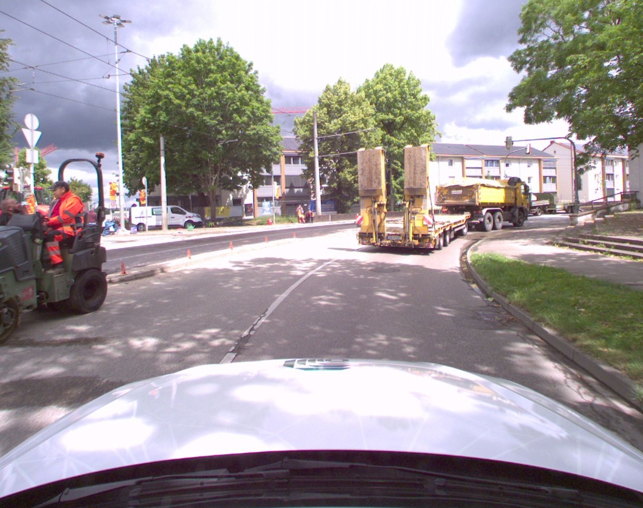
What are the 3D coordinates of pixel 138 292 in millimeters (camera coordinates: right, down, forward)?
(-3406, 684, 7451)

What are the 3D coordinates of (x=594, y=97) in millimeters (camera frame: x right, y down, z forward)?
(10179, -5810, 14789)

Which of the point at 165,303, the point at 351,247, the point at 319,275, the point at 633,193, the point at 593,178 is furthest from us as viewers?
the point at 593,178

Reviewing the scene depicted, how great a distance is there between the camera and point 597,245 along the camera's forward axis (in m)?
11.6

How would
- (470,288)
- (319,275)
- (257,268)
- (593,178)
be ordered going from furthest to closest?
(593,178) → (257,268) → (319,275) → (470,288)

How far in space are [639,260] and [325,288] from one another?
7273 millimetres

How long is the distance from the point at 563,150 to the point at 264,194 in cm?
5824

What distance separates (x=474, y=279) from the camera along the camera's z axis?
8.73 m

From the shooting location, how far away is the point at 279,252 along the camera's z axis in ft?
44.9

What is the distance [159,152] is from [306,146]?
1401 cm

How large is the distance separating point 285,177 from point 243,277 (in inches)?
1631

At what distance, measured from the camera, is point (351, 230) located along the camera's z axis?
24618mm

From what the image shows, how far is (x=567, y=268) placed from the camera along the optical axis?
8735 mm

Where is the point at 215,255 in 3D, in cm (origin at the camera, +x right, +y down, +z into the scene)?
(-330, 2, 1230)

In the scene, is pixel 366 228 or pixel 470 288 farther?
pixel 366 228

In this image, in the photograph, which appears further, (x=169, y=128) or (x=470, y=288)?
(x=169, y=128)

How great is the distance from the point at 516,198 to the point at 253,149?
18.9m

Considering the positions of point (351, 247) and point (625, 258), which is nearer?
point (625, 258)

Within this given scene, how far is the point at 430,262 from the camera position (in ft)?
37.6

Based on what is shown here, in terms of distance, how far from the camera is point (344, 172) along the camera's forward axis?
1519 inches

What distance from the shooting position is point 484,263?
9.53m

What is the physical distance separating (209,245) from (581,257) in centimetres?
1283

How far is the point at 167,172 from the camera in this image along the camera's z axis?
28651 mm
